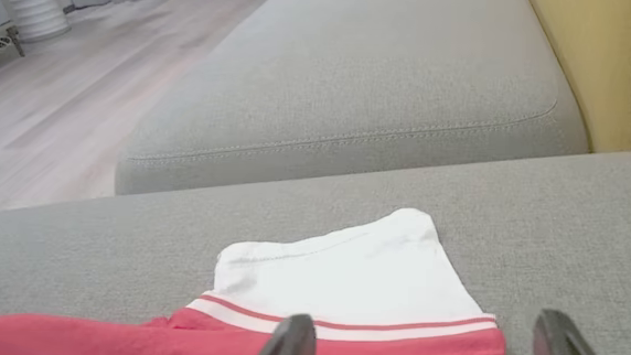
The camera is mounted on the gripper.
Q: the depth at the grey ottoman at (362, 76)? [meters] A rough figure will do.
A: 0.69
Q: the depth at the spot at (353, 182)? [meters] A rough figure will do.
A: 0.43
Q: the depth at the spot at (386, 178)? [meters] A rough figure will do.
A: 0.43
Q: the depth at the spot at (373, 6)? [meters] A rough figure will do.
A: 0.97
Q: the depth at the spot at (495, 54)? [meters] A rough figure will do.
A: 0.69
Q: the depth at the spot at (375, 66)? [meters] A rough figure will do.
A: 0.70
